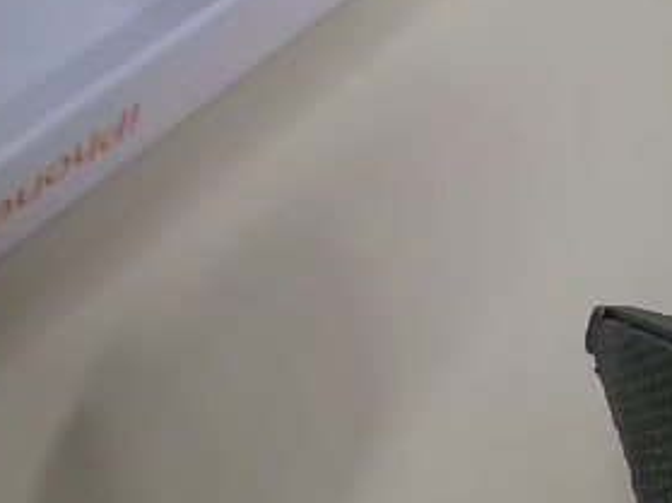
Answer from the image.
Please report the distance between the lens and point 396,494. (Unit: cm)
13.3
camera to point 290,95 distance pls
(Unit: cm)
16.9
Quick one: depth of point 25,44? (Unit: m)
0.156
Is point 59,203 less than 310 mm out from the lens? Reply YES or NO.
YES.
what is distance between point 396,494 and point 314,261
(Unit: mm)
39
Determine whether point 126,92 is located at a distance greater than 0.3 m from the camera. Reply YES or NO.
NO.
